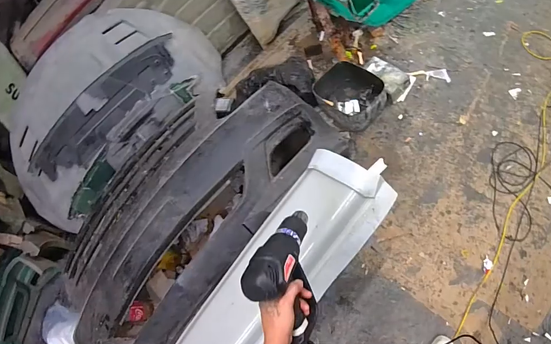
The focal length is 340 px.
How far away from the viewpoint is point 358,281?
56.82 inches

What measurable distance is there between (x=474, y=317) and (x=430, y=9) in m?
1.899

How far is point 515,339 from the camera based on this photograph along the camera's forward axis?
1.058 m

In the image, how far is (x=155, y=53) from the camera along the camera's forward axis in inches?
73.28

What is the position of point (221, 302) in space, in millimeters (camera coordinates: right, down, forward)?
(-173, 374, 958)

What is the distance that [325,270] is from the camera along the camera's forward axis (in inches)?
35.65

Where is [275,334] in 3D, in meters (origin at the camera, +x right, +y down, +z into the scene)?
(-0.011, 0.261, 0.519)

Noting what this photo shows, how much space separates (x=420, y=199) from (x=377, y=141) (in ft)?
1.220

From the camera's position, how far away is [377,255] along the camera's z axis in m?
1.436

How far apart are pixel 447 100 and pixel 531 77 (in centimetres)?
57.9

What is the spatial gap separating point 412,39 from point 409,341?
1693 millimetres

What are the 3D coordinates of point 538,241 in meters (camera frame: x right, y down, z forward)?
(1.166, 0.296, 1.187)

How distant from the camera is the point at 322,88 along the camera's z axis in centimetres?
173.9

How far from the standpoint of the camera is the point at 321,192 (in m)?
0.919

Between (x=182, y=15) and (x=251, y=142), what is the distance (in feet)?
4.268

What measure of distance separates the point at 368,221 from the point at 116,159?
162.4 cm

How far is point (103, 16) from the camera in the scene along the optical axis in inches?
66.22

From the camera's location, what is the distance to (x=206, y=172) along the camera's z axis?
1343 millimetres
